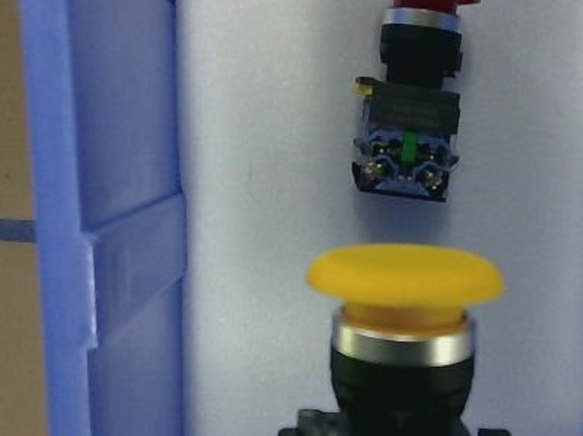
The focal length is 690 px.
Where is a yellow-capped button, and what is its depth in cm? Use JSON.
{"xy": [410, 288], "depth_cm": 13.9}
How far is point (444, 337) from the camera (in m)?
0.138
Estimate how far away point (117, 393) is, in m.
0.215
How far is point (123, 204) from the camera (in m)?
0.222
